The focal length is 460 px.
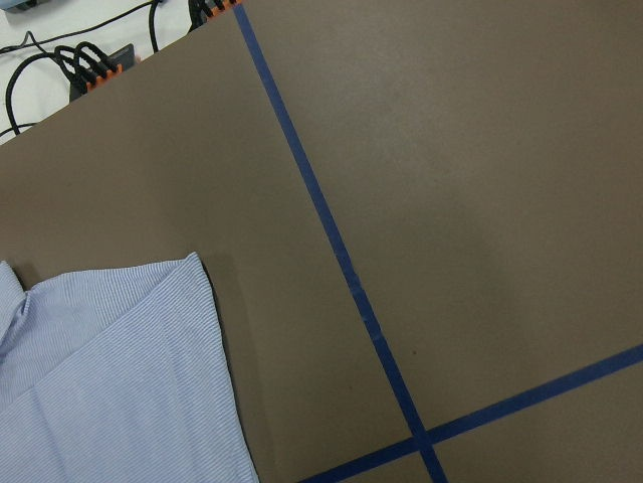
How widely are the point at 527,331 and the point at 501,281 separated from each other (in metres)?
0.039

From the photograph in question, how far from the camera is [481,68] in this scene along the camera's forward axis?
366 millimetres

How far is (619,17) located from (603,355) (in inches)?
9.82

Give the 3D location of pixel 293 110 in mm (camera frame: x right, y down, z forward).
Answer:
(-25, -111, 399)

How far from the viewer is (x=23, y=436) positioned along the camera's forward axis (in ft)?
1.329

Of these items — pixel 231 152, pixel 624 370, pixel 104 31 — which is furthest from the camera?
pixel 104 31

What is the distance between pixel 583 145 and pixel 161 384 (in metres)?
0.376

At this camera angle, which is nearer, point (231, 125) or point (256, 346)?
point (256, 346)

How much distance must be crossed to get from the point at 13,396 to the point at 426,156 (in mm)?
420

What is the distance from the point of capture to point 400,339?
0.346 m

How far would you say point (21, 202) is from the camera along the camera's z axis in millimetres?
452

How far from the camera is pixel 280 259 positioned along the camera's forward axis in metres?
0.379

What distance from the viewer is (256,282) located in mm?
381

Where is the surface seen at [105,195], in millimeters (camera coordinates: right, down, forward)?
(-201, -41, 430)

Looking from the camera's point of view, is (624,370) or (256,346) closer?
(624,370)

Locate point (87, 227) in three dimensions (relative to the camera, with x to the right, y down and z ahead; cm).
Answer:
(-21.7, -1.1, 42.9)

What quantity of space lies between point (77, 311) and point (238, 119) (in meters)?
0.222

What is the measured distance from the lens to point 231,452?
1.163 feet

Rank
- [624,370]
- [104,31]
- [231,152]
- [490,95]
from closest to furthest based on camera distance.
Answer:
1. [624,370]
2. [490,95]
3. [231,152]
4. [104,31]

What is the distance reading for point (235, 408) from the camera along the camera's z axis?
36.2 centimetres

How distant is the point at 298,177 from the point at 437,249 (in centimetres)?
12.7

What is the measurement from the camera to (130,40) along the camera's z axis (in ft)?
1.888
